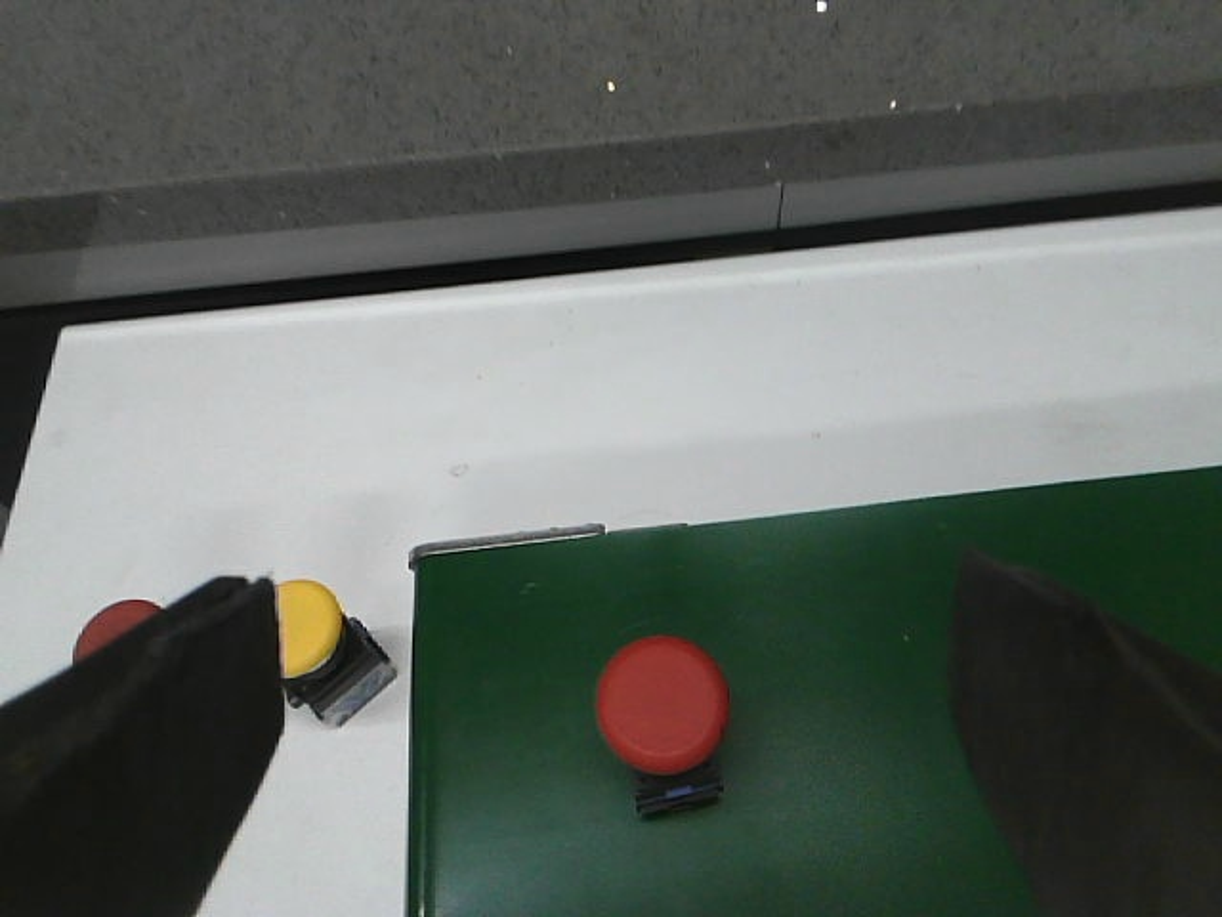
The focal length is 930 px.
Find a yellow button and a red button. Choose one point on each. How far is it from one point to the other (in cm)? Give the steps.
Yellow button: pixel (312, 619), depth ≈ 35.6 cm
Red button: pixel (663, 696), depth ≈ 29.4 cm
Difference in the image plane ≈ 13.0 cm
Depth difference = 35.6 − 29.4 = 6.2 cm
Total distance = √(difference in the image plane² + depth difference²) = √(13.0² + 6.2²) = 14.4 cm
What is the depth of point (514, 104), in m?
0.46
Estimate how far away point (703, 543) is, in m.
0.36
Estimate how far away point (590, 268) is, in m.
0.53
